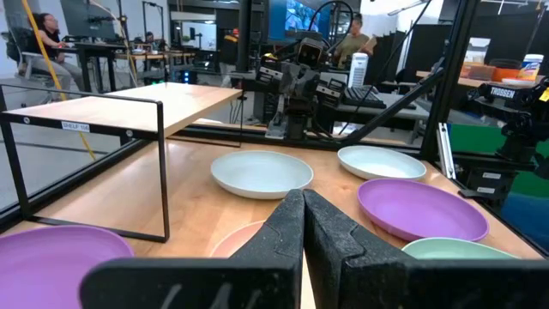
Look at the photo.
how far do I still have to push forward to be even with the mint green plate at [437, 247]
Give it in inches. 7.8 inches
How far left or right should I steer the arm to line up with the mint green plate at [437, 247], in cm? right 19.7 centimeters
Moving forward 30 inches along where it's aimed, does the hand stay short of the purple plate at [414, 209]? no
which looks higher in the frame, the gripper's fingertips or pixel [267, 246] the gripper's fingertips
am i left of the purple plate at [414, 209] yes
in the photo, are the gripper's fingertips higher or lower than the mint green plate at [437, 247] higher
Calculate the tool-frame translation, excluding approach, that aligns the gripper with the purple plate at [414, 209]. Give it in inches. right 9.0 inches, then down 7.6 inches
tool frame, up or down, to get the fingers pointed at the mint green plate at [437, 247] down
